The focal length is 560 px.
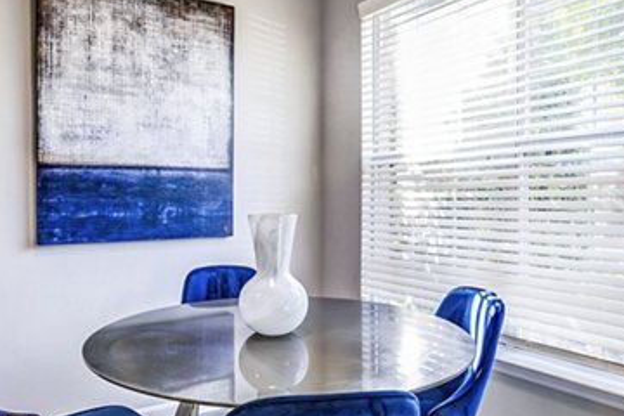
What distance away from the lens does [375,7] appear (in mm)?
3229

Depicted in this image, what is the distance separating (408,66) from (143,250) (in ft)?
5.55

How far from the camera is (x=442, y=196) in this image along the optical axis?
2.82m

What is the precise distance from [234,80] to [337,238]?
1.13 meters

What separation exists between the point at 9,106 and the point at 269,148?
4.55 feet

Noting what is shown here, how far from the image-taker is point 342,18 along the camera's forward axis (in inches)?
137

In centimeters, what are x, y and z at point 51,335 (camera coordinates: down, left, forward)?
(61, 125, 265)

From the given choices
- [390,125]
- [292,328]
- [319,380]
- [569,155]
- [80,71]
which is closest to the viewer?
[319,380]

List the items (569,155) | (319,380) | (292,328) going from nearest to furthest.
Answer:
(319,380) → (292,328) → (569,155)

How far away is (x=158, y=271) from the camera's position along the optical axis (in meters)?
2.93

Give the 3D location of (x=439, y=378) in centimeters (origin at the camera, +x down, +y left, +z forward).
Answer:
(41, -30, 133)

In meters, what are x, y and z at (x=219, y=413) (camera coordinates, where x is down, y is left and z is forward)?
(1.15, 0.52, 3.08)

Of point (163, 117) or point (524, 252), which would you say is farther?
point (163, 117)

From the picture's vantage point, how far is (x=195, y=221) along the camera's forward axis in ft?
9.86

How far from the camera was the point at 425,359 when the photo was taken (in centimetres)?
149

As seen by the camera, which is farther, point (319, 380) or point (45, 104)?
point (45, 104)

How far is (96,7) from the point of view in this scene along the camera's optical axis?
2.73 meters

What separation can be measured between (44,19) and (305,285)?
2.04 metres

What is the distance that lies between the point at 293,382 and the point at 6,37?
2187mm

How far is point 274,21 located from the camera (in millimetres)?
3416

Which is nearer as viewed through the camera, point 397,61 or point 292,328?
point 292,328

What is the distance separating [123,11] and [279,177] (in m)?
1.23

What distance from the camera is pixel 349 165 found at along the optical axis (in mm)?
3436
